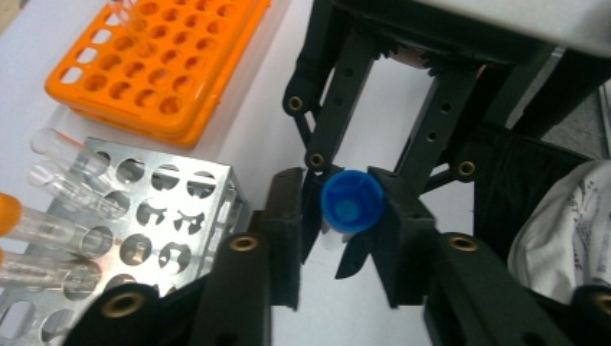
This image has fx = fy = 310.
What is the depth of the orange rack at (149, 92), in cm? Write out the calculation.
Physical span ≈ 12.6 cm
Edges: (97, 17), (225, 83)
Apparent span = √((225 − 97)² + (83 − 17)²) = 144 px
Depth = focal length × physical span ÷ apparent span = 310 × 12.6 ÷ 144 = 27.1 cm
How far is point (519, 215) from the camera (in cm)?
38.9
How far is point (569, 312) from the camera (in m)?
0.058
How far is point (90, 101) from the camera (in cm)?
24.9
